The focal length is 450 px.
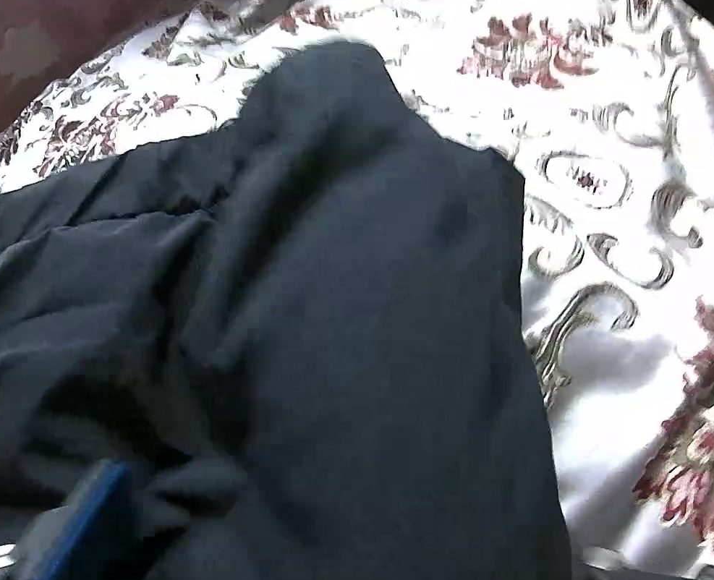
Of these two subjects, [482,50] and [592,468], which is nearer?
[592,468]

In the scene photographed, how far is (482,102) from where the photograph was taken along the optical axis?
0.323 metres

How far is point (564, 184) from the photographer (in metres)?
0.246

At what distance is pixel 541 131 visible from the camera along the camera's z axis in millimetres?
287

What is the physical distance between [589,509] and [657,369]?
0.242ft

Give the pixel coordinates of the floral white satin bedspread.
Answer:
(691, 231)

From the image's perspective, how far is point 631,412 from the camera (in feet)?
0.488

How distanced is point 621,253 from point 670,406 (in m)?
0.091

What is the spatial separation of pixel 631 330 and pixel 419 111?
23.4 cm

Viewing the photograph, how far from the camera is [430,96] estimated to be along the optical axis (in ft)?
1.126

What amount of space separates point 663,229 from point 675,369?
98mm

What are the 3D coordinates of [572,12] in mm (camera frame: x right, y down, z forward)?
(230, -289, 354)

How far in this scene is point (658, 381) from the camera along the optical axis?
6.26 inches

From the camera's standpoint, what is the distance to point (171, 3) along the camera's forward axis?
739mm

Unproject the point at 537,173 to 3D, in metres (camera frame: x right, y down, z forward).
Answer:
(0.112, -0.074, 0.254)

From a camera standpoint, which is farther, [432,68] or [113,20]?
[113,20]

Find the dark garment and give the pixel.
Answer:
(331,361)

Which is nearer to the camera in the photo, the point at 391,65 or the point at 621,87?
the point at 621,87

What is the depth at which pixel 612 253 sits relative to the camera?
0.211 meters
